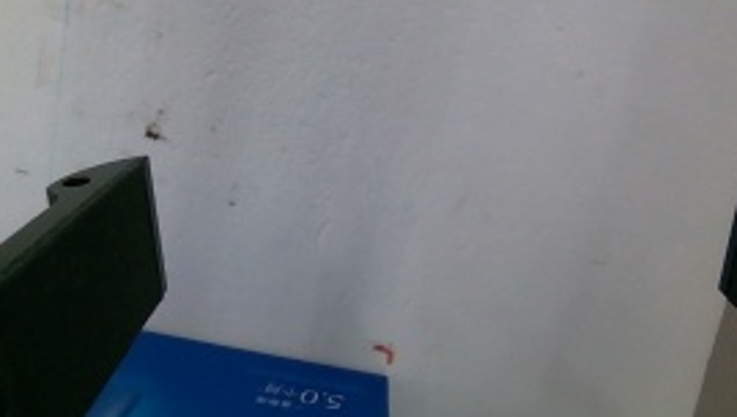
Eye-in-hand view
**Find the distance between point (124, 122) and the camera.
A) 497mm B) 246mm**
B)

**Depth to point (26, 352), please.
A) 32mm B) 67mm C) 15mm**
B)

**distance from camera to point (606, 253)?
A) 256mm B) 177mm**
A)

